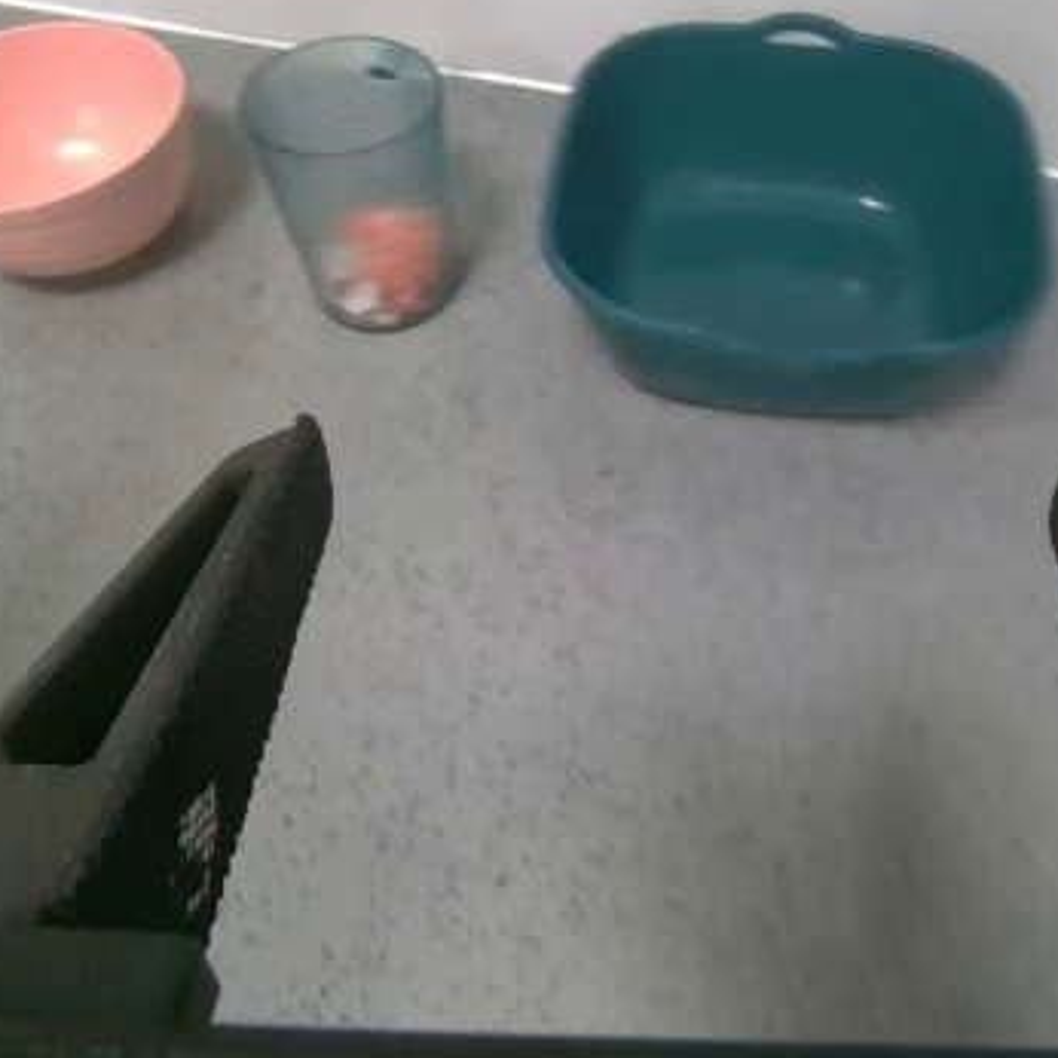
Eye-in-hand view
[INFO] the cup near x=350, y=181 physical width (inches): 2.9
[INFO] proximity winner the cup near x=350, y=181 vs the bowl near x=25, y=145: cup
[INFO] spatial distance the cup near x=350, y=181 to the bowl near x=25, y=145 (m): 0.231
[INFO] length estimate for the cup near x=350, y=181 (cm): 12.9
